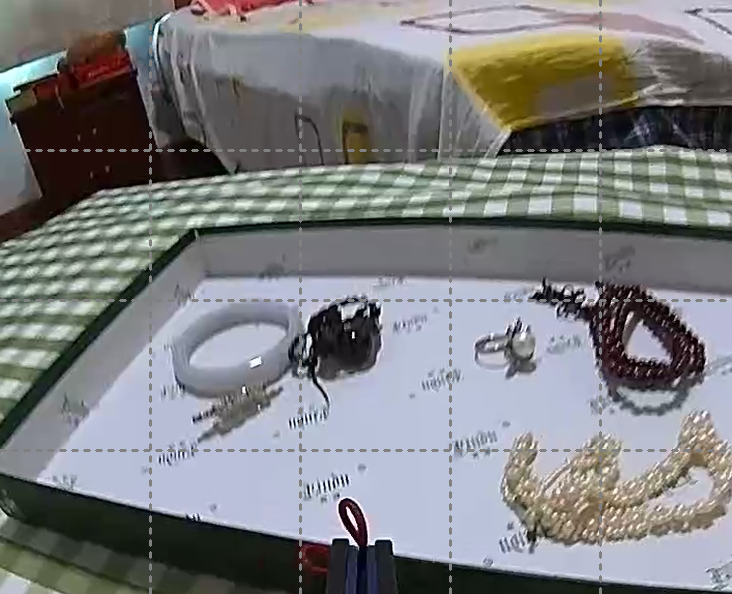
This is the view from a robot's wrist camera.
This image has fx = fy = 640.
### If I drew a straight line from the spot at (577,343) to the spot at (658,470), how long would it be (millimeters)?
87 millimetres

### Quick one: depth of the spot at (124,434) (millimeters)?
280 millimetres

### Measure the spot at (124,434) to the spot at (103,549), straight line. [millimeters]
69 millimetres

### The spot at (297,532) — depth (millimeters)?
215 millimetres

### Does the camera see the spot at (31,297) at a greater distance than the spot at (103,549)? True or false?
true

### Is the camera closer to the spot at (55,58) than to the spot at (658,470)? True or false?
false

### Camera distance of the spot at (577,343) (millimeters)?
281 millimetres

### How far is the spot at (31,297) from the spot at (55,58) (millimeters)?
2133 millimetres

